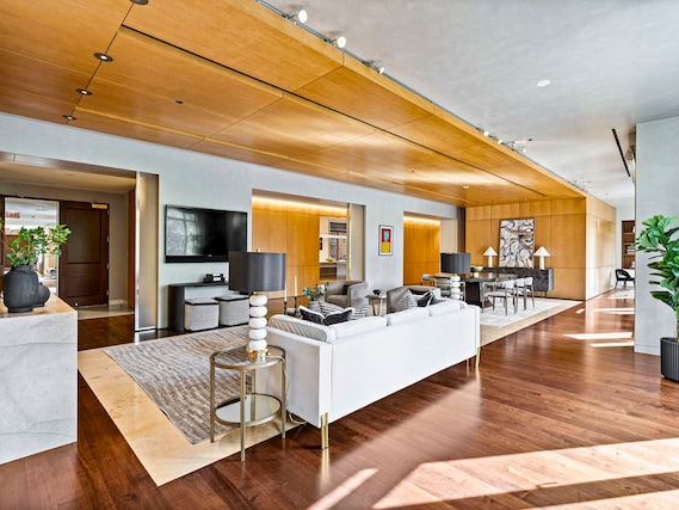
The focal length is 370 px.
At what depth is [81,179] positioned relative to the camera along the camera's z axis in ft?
24.7

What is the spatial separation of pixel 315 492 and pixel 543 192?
9939 mm

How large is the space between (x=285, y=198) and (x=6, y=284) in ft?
20.9

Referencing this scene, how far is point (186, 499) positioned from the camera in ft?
6.81

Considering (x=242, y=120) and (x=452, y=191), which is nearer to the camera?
(x=242, y=120)

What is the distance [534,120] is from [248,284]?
481 centimetres

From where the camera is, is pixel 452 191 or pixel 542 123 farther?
pixel 452 191

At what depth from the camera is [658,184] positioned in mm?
4783

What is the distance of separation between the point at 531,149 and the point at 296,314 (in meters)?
5.59

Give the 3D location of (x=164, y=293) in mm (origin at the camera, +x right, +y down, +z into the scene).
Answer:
(-2906, 637, 6275)

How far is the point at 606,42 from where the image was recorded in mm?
3196

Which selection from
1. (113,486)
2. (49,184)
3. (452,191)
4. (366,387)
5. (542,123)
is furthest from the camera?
(452,191)

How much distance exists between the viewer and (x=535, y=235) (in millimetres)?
11173

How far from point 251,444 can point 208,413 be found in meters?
0.63

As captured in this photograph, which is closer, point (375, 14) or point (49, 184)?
point (375, 14)

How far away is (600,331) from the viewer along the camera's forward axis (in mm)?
6331

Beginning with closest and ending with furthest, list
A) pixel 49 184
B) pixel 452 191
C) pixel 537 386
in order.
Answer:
pixel 537 386 → pixel 49 184 → pixel 452 191

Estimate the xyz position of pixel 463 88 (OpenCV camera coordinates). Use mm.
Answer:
(1456, -1937, 4247)

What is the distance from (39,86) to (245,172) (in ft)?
11.6

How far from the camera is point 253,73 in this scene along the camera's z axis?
354 centimetres

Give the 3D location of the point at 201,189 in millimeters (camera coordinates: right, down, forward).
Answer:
(-2425, -1155, 6613)

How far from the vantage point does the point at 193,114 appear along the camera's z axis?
4625mm

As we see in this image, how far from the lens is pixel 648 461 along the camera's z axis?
238 centimetres
